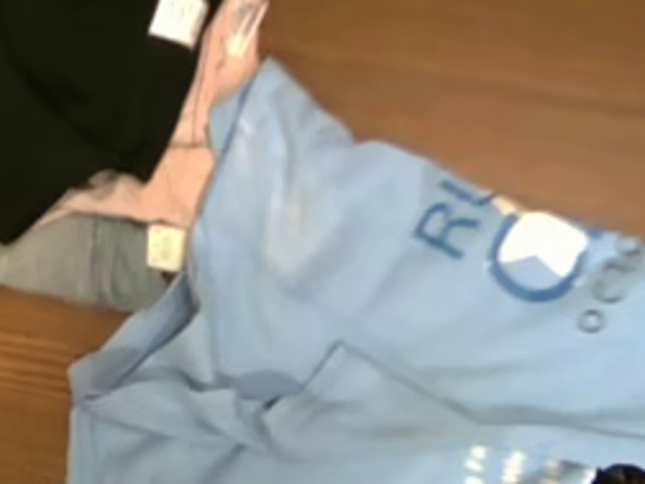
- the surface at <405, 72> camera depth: 21 inches.
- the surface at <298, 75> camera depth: 21 inches.
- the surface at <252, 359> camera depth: 20 inches.
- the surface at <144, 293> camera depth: 19 inches.
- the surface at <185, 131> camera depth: 19 inches.
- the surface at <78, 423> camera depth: 19 inches.
